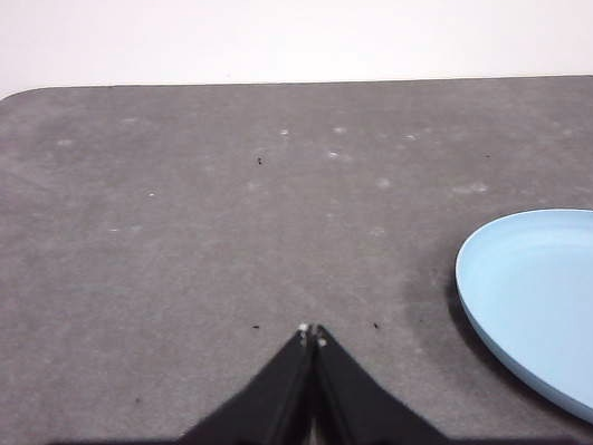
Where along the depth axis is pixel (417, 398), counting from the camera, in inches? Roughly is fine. 10
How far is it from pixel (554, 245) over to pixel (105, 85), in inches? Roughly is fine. 25
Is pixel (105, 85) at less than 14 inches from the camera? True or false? False.
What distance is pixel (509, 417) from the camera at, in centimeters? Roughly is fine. 25
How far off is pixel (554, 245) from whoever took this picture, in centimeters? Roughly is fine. 36
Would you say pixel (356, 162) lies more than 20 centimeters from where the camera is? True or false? True.
